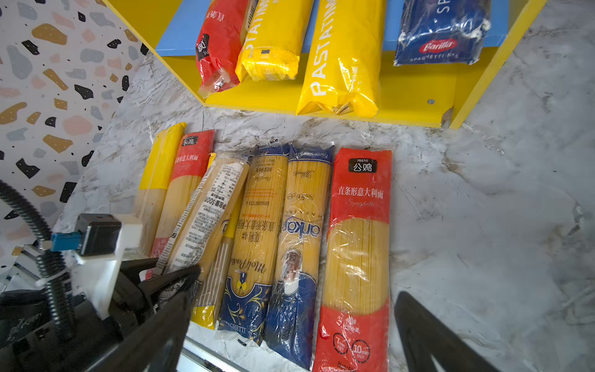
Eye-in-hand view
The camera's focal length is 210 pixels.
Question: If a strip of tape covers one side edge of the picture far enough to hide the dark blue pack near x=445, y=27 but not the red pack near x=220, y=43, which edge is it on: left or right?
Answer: Right

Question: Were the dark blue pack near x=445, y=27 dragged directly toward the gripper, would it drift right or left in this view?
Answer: Left

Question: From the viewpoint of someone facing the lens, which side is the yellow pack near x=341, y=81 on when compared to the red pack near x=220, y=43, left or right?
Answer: Left

